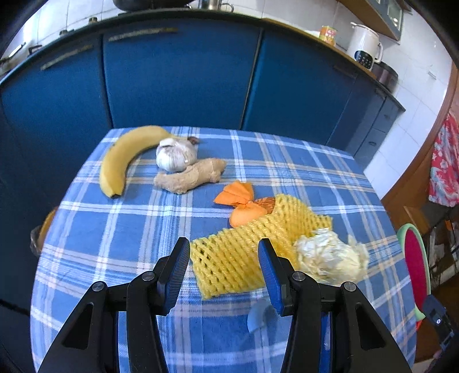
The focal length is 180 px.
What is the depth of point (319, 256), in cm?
11.8
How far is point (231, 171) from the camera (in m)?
0.243
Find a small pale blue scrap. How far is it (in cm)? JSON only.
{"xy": [258, 316], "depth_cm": 12.1}
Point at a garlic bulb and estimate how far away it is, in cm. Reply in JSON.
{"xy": [176, 155], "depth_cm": 21.1}
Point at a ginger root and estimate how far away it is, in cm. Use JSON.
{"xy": [189, 176], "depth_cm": 20.4}
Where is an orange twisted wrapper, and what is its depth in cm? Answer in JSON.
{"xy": [244, 204], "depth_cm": 19.4}
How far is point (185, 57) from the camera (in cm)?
31.1
